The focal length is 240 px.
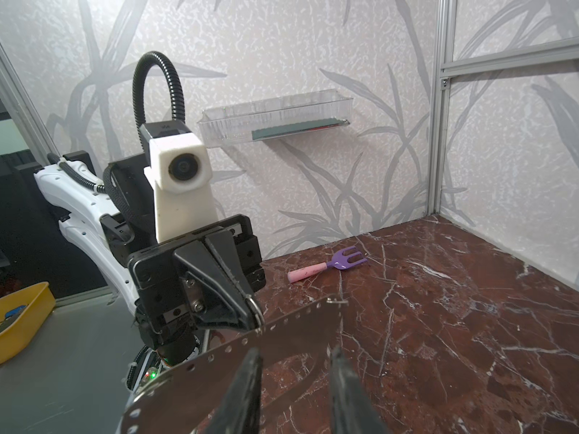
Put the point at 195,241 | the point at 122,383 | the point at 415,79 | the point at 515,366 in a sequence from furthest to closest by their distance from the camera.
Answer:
the point at 415,79 → the point at 122,383 → the point at 515,366 → the point at 195,241

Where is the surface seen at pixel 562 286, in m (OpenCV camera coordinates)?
(0.526, 0.125, 0.464)

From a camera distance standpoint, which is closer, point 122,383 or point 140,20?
point 122,383

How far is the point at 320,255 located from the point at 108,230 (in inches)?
20.22

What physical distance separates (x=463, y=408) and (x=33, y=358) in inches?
33.42

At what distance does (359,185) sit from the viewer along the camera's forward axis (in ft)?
2.539

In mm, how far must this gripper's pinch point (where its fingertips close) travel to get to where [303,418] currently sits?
345

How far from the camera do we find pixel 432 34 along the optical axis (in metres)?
0.650

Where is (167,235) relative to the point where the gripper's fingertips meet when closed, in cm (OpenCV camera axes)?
(-10.0, -3.7, 10.7)

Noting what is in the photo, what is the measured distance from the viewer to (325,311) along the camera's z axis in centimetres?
16.9

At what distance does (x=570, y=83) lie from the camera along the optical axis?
0.434 m

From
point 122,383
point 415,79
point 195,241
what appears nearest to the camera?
point 195,241

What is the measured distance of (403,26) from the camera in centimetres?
63.5

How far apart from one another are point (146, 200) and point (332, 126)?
0.465 m

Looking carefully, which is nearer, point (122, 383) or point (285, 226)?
point (122, 383)

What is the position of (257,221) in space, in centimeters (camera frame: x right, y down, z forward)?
(-9.9, 1.4, 76.2)

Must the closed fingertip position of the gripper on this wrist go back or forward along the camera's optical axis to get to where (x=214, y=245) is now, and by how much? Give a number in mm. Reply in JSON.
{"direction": "forward", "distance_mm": 94}

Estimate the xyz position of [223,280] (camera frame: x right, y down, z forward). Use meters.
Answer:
(-0.044, 0.040, 0.162)

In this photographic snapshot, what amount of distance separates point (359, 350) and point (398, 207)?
0.527 m

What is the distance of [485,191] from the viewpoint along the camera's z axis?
637 millimetres

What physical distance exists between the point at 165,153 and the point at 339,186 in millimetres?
655

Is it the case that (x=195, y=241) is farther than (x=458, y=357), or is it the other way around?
(x=458, y=357)

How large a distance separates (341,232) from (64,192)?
68.8 centimetres

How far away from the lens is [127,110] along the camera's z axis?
1.984 feet

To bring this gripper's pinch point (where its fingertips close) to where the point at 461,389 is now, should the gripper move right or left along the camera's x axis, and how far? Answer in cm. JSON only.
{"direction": "right", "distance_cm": 24.9}

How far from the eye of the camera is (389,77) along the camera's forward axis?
0.673 metres

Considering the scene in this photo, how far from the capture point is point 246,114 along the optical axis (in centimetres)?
60.1
